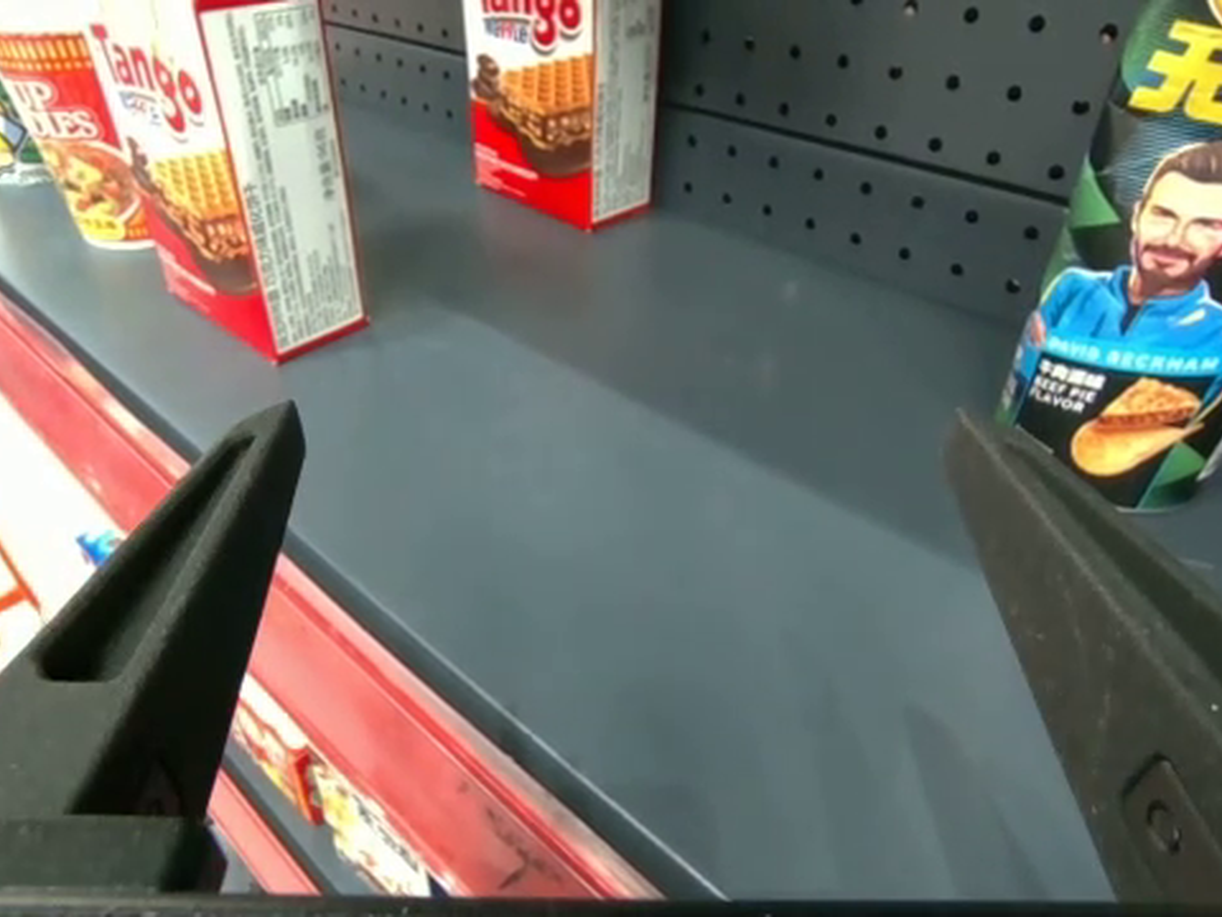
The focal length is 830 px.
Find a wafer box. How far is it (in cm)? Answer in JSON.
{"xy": [563, 52], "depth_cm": 32.6}
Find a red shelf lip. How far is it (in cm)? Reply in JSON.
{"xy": [502, 841], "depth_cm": 17.0}
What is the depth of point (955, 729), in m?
0.17
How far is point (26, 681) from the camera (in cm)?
7.3
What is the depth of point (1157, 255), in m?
0.19
